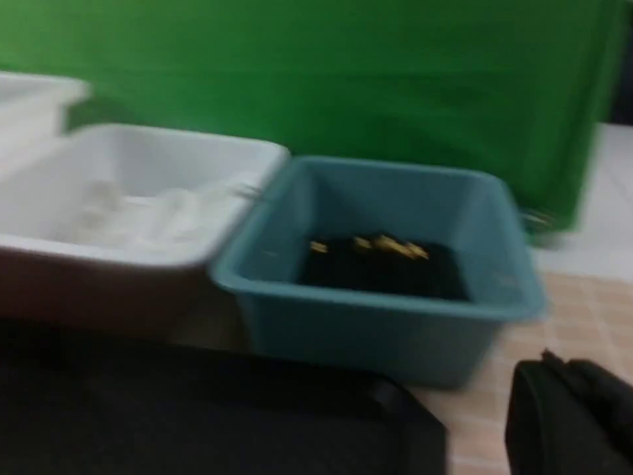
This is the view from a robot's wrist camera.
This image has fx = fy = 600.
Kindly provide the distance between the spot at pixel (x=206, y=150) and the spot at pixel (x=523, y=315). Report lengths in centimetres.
Roughly 41.9 cm.

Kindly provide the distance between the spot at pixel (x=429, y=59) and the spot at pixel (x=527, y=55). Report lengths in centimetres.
Roughly 9.7 cm.

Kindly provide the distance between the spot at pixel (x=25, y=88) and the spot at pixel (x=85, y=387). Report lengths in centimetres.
Roughly 39.2 cm.

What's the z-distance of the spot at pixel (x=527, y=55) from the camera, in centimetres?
Its depth is about 60.4 cm.

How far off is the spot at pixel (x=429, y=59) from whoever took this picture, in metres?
That's 0.620 m.

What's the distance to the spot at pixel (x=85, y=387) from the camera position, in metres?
I'd estimate 0.430 m.

